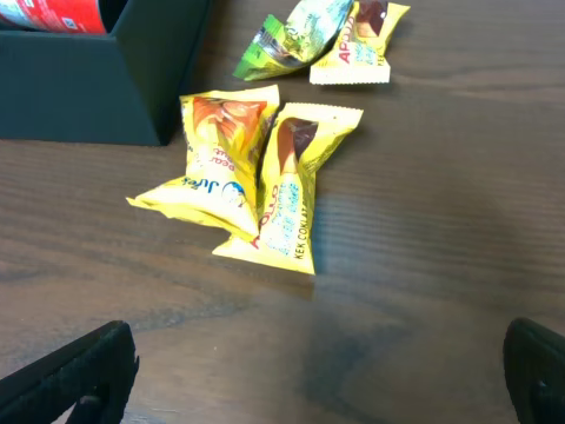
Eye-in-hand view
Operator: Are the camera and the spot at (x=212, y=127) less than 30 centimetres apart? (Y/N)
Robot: Y.
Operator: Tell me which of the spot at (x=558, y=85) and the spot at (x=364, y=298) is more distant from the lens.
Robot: The spot at (x=558, y=85).
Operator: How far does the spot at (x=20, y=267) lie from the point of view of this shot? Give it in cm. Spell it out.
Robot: Twenty-one centimetres.
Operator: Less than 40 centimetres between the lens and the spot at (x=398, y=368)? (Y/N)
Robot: Y.
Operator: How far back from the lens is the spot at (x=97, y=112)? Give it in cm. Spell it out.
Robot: Twenty-three centimetres.
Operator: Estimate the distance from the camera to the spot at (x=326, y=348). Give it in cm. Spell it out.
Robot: Eighteen centimetres.
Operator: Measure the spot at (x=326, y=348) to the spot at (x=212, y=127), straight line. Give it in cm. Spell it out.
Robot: Thirteen centimetres.
